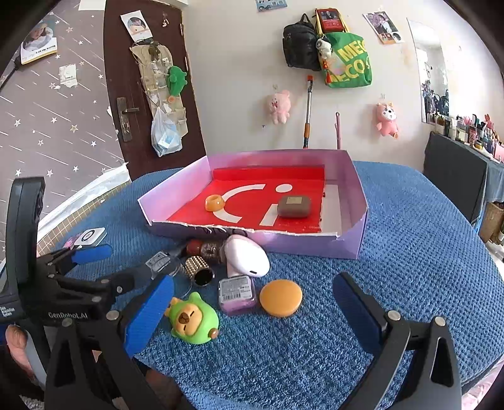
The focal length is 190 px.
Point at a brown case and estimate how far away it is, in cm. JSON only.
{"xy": [294, 206], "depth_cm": 27.2}
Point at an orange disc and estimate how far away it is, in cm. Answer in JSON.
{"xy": [280, 297], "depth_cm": 15.8}
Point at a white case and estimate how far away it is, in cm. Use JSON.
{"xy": [249, 255], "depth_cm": 18.6}
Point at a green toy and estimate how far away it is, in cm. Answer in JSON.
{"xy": [193, 319], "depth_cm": 13.5}
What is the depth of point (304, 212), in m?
0.267
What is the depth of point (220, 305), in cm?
16.1
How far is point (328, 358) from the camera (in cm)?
11.4
